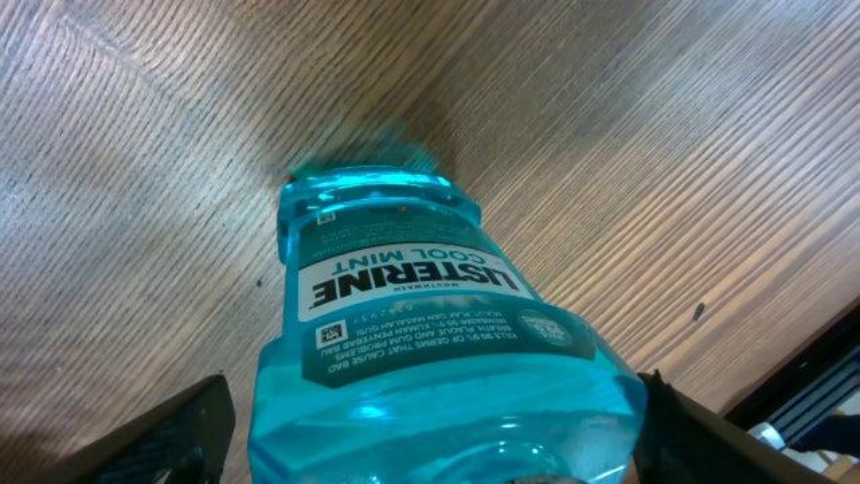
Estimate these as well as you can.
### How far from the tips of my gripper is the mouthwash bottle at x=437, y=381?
About 1.1 in.

